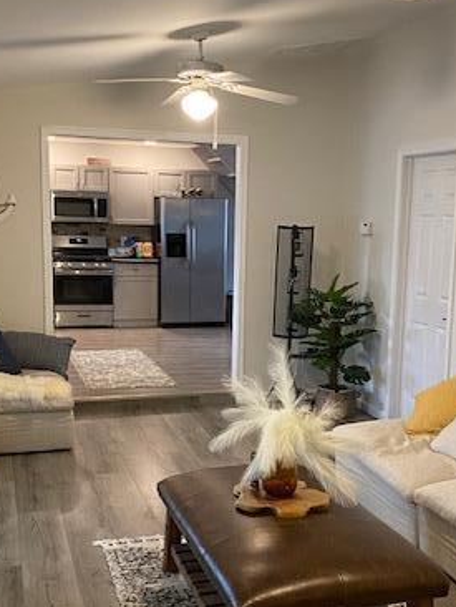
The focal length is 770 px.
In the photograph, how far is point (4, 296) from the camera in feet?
19.0

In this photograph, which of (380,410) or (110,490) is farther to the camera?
(380,410)

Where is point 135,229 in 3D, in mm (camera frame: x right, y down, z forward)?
(-1297, -1023, 10793)

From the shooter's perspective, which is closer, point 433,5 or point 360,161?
point 433,5

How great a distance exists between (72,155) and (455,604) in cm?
834

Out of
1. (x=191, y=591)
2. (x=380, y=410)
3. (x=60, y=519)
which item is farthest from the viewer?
(x=380, y=410)

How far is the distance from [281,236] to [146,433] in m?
2.02

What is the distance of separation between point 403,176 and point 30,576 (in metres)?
3.76

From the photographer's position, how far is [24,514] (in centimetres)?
387

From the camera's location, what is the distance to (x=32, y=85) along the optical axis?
563 centimetres

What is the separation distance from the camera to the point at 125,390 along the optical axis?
21.6 feet

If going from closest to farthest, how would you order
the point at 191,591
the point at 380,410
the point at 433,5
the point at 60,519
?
the point at 191,591, the point at 60,519, the point at 433,5, the point at 380,410

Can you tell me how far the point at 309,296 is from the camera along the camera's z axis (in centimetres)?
622

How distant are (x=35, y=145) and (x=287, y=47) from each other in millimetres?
1964

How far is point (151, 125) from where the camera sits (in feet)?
19.9

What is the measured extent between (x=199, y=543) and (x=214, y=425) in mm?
3175

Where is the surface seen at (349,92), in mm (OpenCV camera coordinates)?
(980, -1706, 6358)

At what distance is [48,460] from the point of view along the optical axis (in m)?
4.79

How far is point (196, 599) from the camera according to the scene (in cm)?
270

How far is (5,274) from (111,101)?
1.54m

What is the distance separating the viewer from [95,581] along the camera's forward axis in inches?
124

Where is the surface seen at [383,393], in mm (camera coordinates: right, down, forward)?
(1188, 692, 5853)
